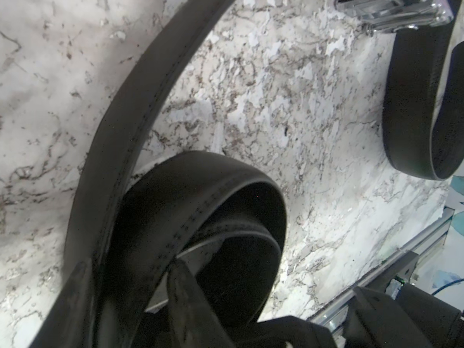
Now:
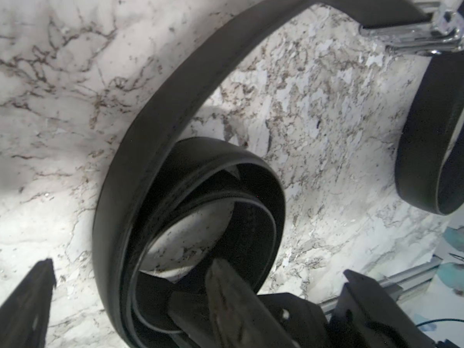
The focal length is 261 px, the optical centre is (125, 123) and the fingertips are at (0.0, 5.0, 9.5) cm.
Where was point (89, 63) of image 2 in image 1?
out of view
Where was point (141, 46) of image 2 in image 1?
[40, 125]
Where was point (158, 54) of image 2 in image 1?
[66, 126]
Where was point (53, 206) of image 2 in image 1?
out of view
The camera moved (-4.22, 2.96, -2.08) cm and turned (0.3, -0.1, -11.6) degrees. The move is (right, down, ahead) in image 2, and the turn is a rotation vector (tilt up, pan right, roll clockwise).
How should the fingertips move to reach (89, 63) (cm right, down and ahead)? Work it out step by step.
Match in image 1: out of view, so can't triangulate
Depth ≈ 12.0 cm
Right of the camera ≈ -1.7 cm
Down from the camera ≈ -2.6 cm
From the fingertips = (right, down, depth) - fingertips = (-1.7, -2.6, 12.0) - (0.0, 5.0, 9.5) = (-1.7, -7.6, 2.5) cm
Is that point where the fingertips would close? no
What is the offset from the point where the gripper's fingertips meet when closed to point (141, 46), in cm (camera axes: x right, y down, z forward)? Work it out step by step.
Match in image 1: (40, 125)
Lens distortion: small
With the camera's turn undone = (40, 125) rotated by (-0.3, 0.1, 11.6) degrees = (42, 109)
Disparity in x = 42 - 141 = -99 px
Pixels from centre = 42 - 125 = -83 px
Depth = (focal length * move right - pixels from centre * move ahead) / disparity = (261 * (-4.22) - (-83) * (-2.08)) / (-99) = (-1101.42 - 172.64) / (-99) = -1274.06 / (-99) = 12.9 cm
Right of the camera ≈ 0.8 cm
Down from the camera ≈ -3.6 cm
From the fingertips = (right, down, depth) - fingertips = (0.8, -3.6, 12.9) - (0.0, 5.0, 9.5) = (0.8, -8.6, 3.4) cm
Is that point where the fingertips would close? no
